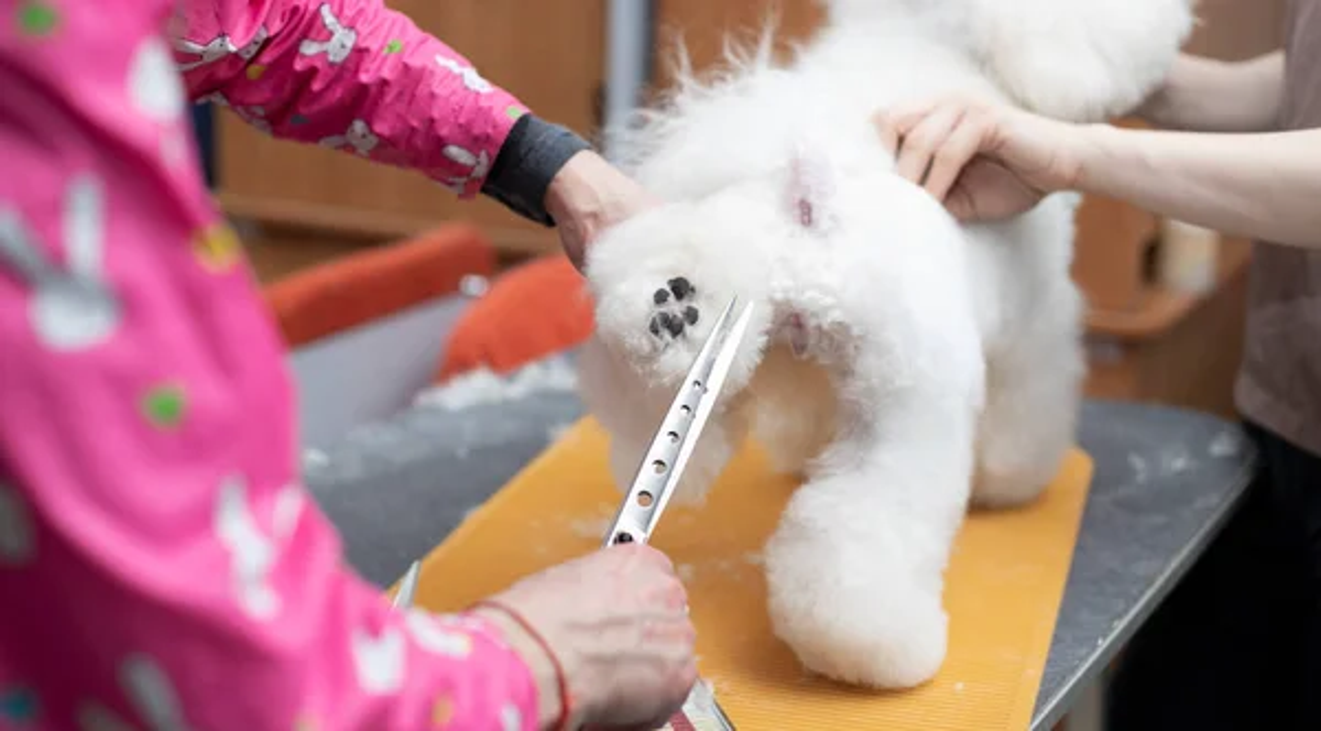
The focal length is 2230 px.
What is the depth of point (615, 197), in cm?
127.4
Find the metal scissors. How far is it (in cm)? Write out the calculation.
Location: (679, 430)
Opposite edges: (624, 542), (749, 304)
Apparent size = √((749 - 624)² + (542 - 304)²) = 269 px
True size ≈ 13.5 cm
Depth = focal length × true size / apparent size = 2230 × 13.5 / 269 = 111.9 cm
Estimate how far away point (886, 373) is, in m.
1.201
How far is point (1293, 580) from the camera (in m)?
1.521
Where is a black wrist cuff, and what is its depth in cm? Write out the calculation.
Location: (531, 166)
Opposite edges: (509, 208), (553, 124)
Apparent size = √((553 - 509)² + (208 - 124)²) = 95 px
True size ≈ 5.5 cm
Depth = focal length × true size / apparent size = 2230 × 5.5 / 95 = 129.1 cm
